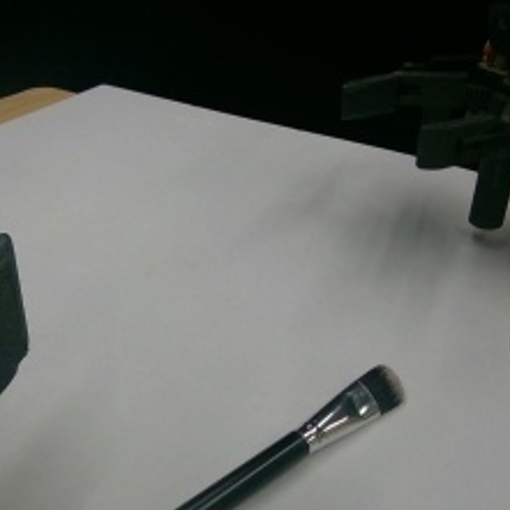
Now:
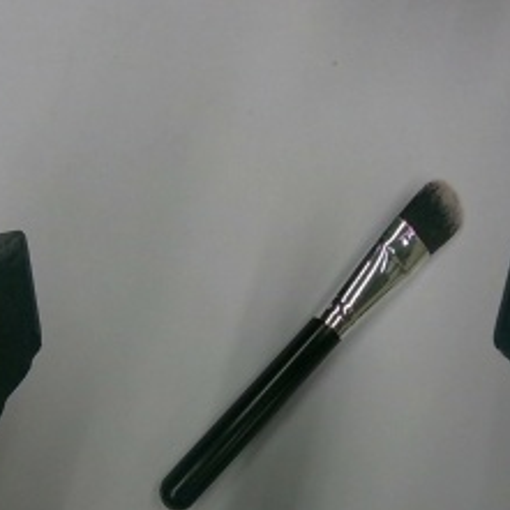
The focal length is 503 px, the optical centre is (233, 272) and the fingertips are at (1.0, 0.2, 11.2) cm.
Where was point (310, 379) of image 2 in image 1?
[285, 477]
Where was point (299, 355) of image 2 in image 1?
[278, 453]
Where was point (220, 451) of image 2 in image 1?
out of view
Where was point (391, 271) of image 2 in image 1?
[353, 414]
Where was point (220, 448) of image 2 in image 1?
[207, 507]
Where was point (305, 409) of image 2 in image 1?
[282, 500]
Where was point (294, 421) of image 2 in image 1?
[272, 506]
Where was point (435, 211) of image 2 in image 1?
[384, 382]
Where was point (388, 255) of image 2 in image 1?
[351, 401]
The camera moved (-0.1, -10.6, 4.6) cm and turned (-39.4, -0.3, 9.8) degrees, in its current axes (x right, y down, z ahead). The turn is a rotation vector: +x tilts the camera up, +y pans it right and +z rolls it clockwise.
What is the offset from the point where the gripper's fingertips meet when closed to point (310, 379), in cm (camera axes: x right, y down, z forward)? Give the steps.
Same point in image 1: (285, 477)
Lens distortion: small
With the camera's turn undone = (285, 477) rotated by (39.4, 0.3, -9.8) degrees = (290, 106)
Parallax in y = 106 - 379 = -273 px
Pixels from centre = 106 - 272 = -166 px
Depth = (focal length × move down - pixels from centre × move ahead) / parallax = (503 × (-10.6) - (-166) × 4.6) / (-273) = (-5331.8 - (-763.6)) / (-273) = -4568.2 / (-273) = 16.7 cm
Right of the camera = (x - centre x) × depth / focal length = (310 - 233) × 16.7 / 503 = 2.6 cm
Down from the camera = (y - centre y) × depth / focal length = (379 - 272) × 16.7 / 503 = 3.6 cm
From the fingertips = (right, down, depth) - fingertips = (2.6, 3.6, 16.7) - (1.0, 0.2, 11.2) = (1.6, 3.4, 5.5) cm
Is that point where the fingertips would close? no
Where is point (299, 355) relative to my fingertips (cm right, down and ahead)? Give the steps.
Same point in image 1: (278, 453)
Lens distortion: small
With the camera's turn undone = (278, 453) rotated by (39.4, 0.3, -9.8) degrees = (280, 84)
Parallax in y = 84 - 355 = -271 px
Pixels from centre = 84 - 272 = -188 px
Depth = (focal length × move down - pixels from centre × move ahead) / parallax = (503 × (-10.6) - (-188) × 4.6) / (-271) = (-5331.8 - (-864.8)) / (-271) = -4467 / (-271) = 16.5 cm
Right of the camera = (x - centre x) × depth / focal length = (299 - 233) × 16.5 / 503 = 2.2 cm
Down from the camera = (y - centre y) × depth / focal length = (355 - 272) × 16.5 / 503 = 2.7 cm
From the fingertips = (right, down, depth) - fingertips = (2.2, 2.7, 16.5) - (1.0, 0.2, 11.2) = (1.2, 2.5, 5.3) cm
Is that point where the fingertips would close? no
